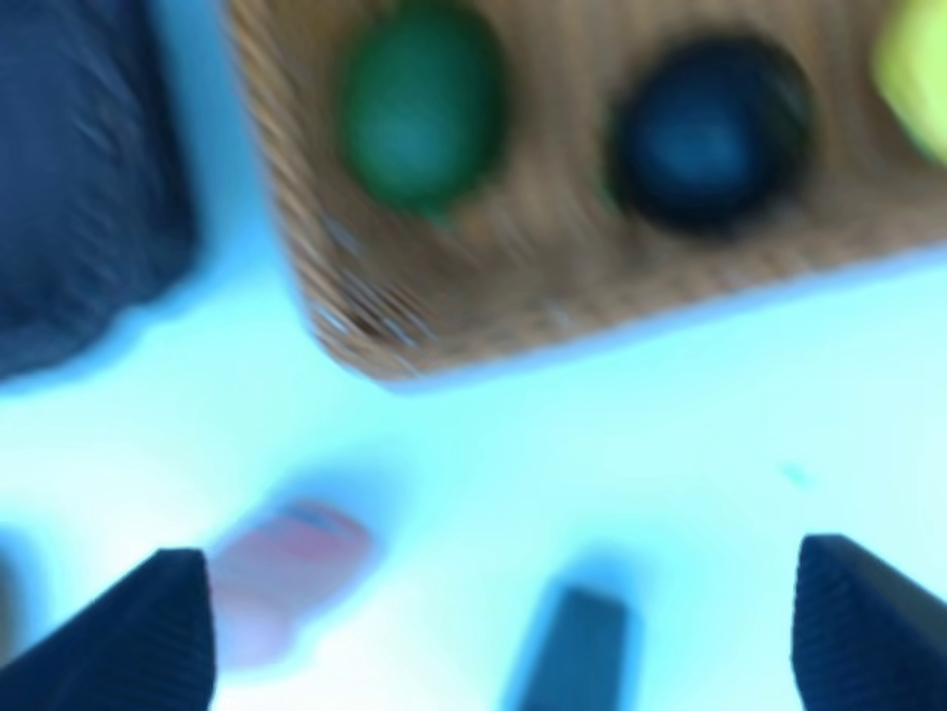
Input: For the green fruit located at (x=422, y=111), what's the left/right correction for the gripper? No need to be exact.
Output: 2 centimetres left
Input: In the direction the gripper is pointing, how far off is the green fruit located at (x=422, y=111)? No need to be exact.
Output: approx. 18 centimetres
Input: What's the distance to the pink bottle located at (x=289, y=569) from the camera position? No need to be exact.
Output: approx. 31 centimetres
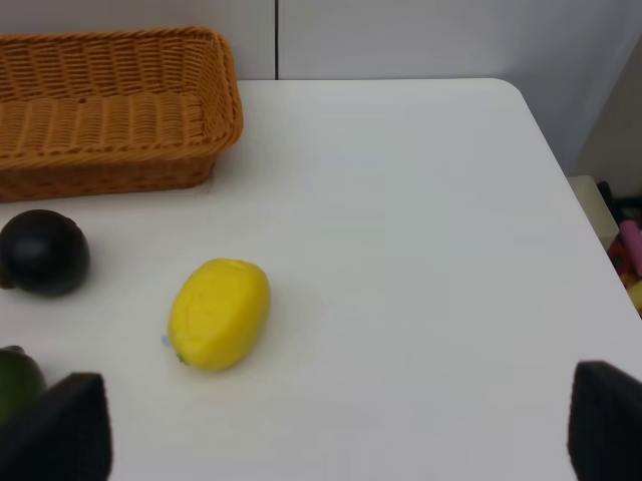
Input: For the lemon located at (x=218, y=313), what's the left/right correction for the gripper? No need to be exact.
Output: 7 centimetres left
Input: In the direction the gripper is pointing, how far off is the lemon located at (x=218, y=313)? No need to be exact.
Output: approx. 25 centimetres
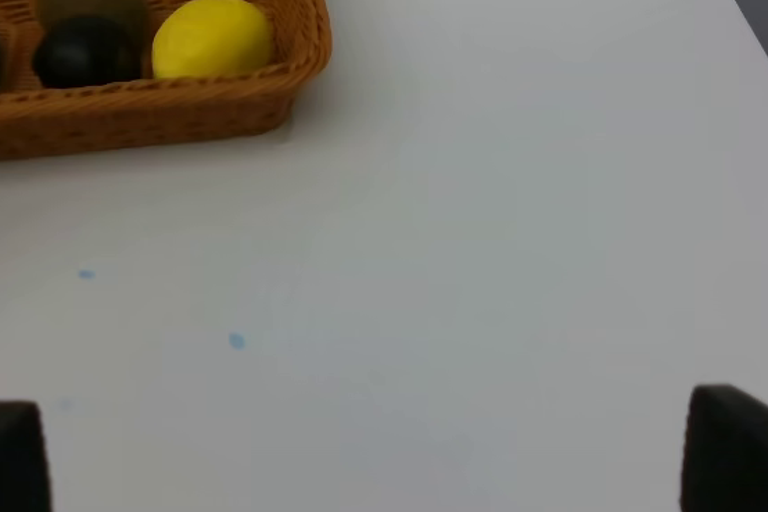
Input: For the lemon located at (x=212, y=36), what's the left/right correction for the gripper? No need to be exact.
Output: 8 centimetres left
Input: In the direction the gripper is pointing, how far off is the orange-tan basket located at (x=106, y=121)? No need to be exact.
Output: approx. 40 centimetres
